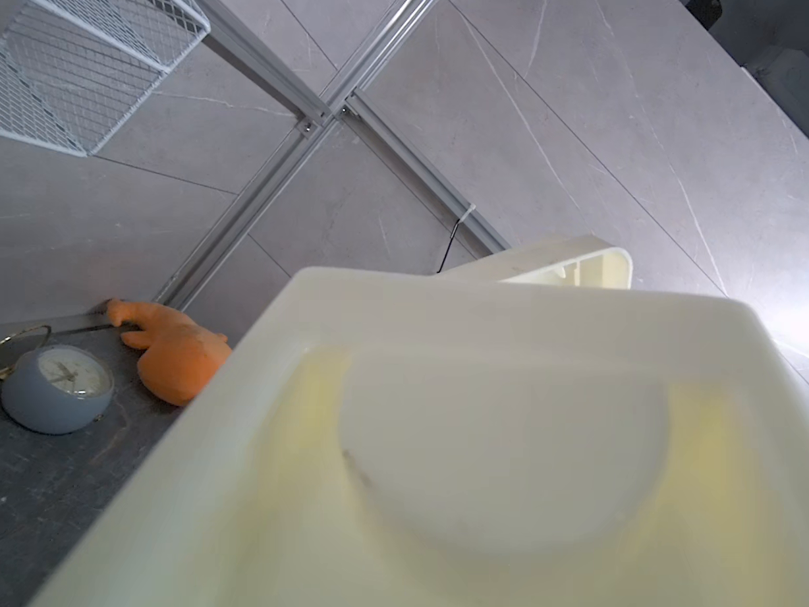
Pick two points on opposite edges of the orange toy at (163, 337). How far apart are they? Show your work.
True size ≈ 11.0 cm
Edges: (141, 379), (178, 311)
Size in the image = √((178 − 141)² + (379 − 311)²) = 77 px
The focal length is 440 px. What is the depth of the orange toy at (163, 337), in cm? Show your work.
Depth = focal length × true size ÷ size in the image = 440 × 11.0 ÷ 77 = 62.9 cm
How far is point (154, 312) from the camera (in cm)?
66.4
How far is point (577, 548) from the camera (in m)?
0.087
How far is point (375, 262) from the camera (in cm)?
78.1
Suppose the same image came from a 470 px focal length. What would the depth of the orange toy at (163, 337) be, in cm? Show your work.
Depth = focal length × true size ÷ size in the image = 470 × 11.0 ÷ 77 = 67.1 cm
